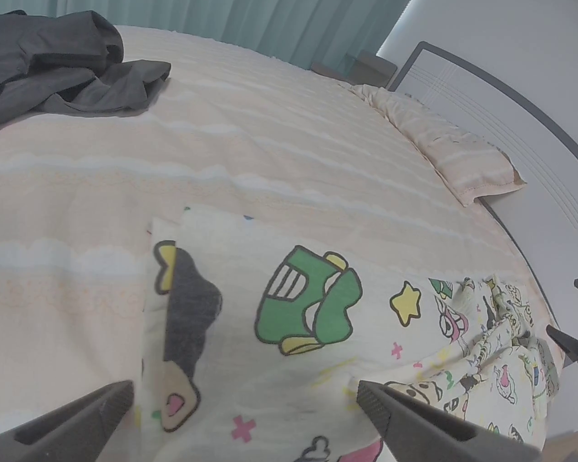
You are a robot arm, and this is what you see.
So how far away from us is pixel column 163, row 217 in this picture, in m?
Maybe 0.118 metres.
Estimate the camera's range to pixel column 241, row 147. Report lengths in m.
About 0.208 metres.
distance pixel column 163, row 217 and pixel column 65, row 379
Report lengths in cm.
roughly 9.2 centimetres
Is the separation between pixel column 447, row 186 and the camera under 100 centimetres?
Yes.
